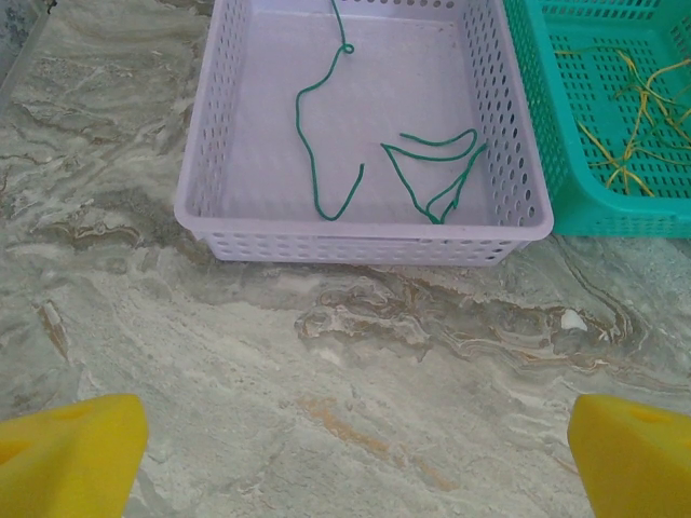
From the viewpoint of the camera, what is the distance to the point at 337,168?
1.279ft

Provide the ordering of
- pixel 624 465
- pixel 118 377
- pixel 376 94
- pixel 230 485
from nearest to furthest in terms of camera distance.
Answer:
1. pixel 624 465
2. pixel 230 485
3. pixel 118 377
4. pixel 376 94

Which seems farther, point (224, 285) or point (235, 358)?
point (224, 285)

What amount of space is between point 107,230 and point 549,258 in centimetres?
37.8

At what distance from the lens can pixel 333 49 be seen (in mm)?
453

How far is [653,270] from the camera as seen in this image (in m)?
0.371

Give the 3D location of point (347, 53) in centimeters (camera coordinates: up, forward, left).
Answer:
(22.1, 45.1, 0.4)

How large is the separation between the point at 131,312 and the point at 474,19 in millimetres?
428

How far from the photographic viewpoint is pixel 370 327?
333 mm

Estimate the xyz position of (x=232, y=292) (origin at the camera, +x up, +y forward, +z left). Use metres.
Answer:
(-0.026, 0.337, 0.094)

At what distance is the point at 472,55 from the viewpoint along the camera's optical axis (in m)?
0.436

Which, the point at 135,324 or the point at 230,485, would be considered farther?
the point at 135,324

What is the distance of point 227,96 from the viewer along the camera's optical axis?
0.380m

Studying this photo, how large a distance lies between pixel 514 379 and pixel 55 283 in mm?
366

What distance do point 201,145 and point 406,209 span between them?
0.177 meters

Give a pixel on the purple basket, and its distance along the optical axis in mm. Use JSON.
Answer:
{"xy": [356, 243], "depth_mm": 301}

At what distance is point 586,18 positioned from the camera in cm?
48.6

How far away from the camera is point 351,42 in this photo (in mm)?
459
